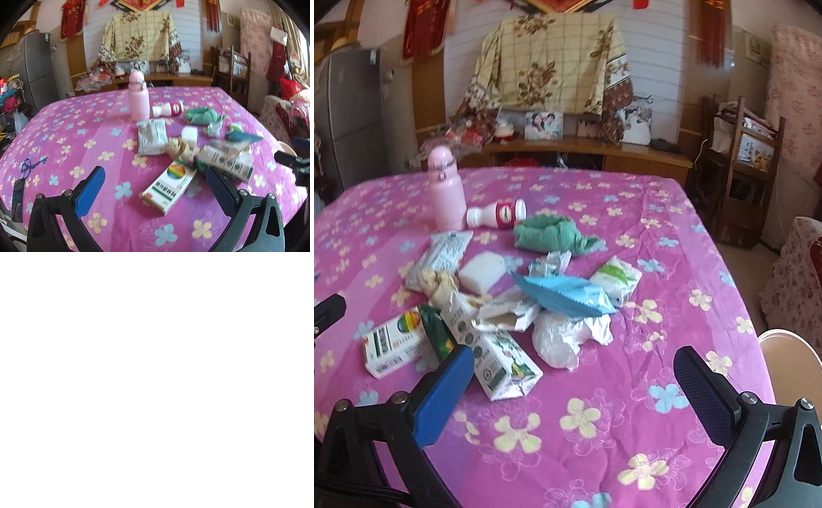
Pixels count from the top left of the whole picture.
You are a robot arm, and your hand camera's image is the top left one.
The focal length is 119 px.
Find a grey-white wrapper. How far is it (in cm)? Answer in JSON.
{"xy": [151, 137], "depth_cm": 29.7}
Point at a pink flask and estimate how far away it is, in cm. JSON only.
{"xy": [138, 99], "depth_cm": 35.3}
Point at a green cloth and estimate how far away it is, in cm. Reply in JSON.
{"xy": [201, 114], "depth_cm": 35.9}
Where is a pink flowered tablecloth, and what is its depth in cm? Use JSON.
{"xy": [81, 136], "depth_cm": 35.5}
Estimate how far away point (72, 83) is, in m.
1.48
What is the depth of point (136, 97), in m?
0.35
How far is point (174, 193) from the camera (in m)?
0.17
